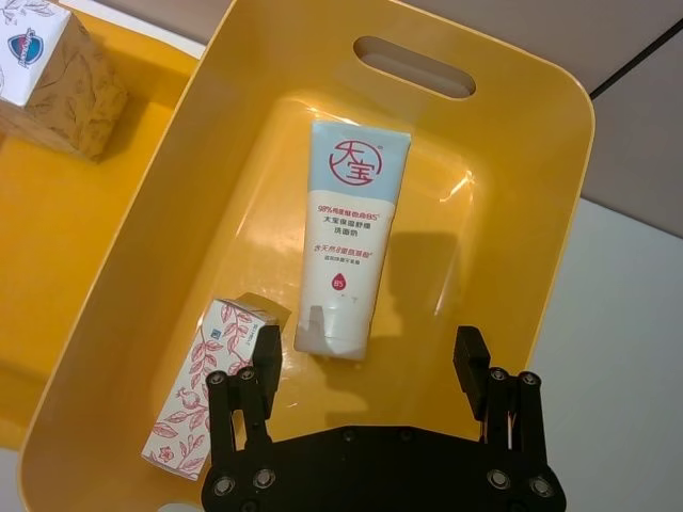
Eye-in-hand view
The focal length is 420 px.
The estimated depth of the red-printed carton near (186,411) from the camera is 23.0 centimeters.
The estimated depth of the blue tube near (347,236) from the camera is 25.4 centimeters.
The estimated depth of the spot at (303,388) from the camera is 31.6 centimeters.
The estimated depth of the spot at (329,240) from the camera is 25.6 centimeters.
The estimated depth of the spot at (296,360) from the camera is 31.6 centimeters.
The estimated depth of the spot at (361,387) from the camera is 31.9 centimeters.
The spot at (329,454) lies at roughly 11.5 centimeters from the camera.
